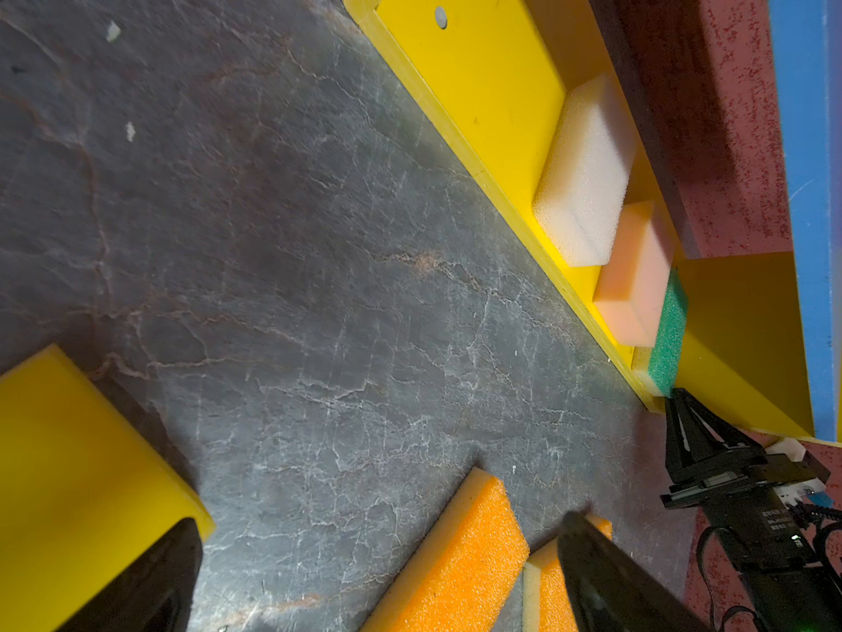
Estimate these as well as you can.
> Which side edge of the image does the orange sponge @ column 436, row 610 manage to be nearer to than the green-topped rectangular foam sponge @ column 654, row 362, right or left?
left
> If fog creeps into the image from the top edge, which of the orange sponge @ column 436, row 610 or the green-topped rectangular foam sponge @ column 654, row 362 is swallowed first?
the green-topped rectangular foam sponge
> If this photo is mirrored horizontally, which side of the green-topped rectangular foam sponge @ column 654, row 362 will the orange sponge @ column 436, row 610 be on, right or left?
right
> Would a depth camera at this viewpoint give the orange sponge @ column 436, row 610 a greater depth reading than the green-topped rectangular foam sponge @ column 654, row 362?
no
